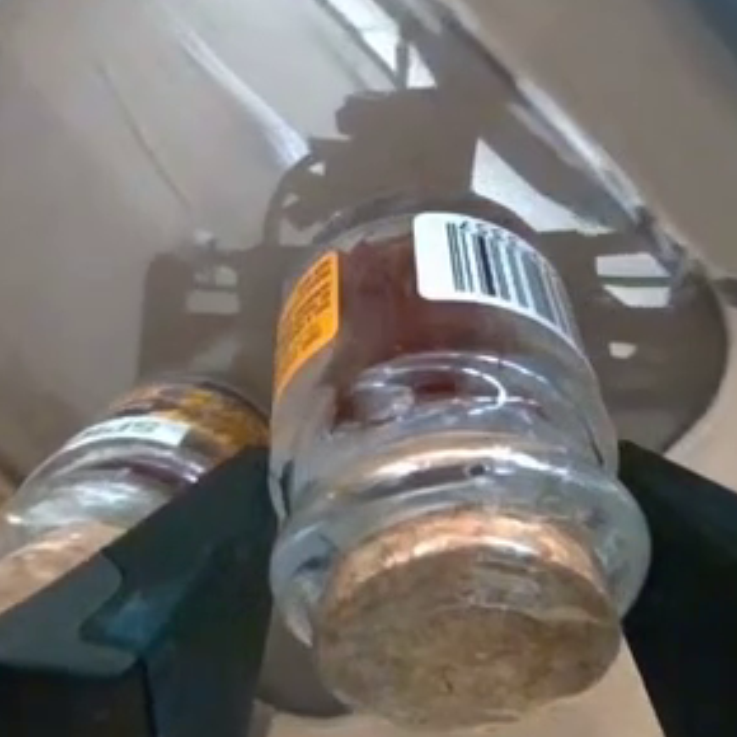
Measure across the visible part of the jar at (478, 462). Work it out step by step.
Real size ≈ 3.9 cm
Endpoints: (273, 462), (616, 462)
Apparent size = 616 - 273 = 343 px
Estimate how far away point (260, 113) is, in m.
0.150
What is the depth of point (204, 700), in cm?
7.4
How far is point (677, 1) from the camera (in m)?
0.142
